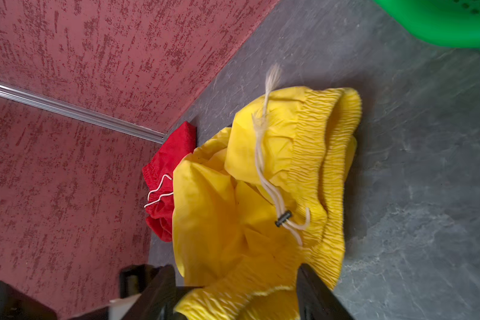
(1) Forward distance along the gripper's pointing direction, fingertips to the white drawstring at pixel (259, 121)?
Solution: 23.3 centimeters
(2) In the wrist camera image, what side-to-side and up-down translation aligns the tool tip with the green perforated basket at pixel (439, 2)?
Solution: 20.9 centimeters to the right and 12.7 centimeters up
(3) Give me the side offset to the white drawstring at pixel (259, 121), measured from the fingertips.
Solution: 4.3 centimeters to the right
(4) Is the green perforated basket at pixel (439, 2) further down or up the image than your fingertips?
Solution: up
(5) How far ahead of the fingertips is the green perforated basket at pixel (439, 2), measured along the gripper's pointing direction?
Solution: 18.3 centimeters
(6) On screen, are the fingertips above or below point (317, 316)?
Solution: above
